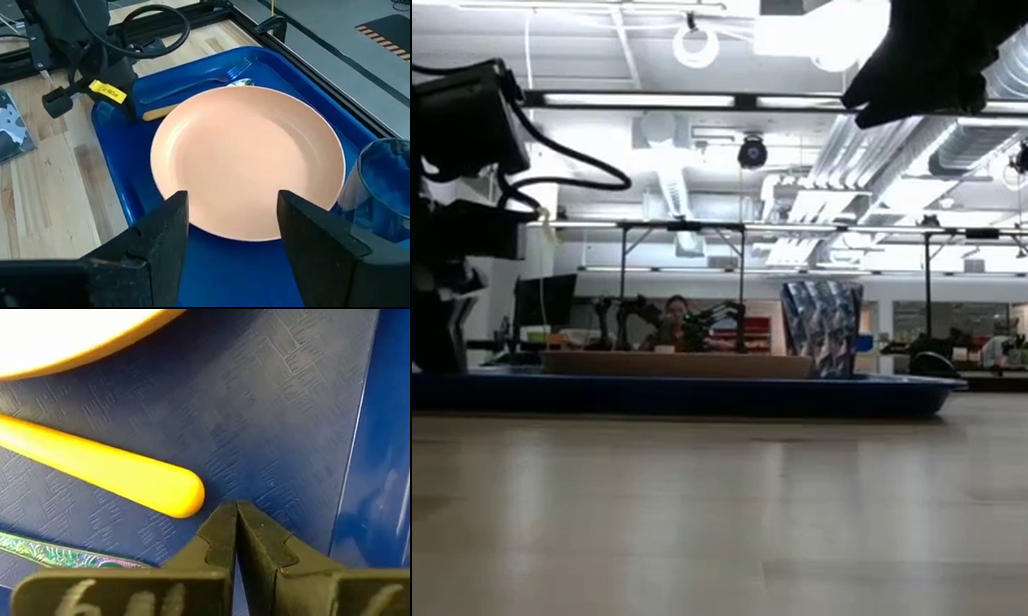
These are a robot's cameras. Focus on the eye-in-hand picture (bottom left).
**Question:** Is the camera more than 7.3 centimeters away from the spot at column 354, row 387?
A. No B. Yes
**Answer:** B

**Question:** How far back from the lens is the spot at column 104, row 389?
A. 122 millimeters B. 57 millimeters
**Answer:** A

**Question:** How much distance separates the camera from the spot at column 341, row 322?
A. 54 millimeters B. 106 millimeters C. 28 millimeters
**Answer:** B

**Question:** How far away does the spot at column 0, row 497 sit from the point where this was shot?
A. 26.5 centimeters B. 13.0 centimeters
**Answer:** B

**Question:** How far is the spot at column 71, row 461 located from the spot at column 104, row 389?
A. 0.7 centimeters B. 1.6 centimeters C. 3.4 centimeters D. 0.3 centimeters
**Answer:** C

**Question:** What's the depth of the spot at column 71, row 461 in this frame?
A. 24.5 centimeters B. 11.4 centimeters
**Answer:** B

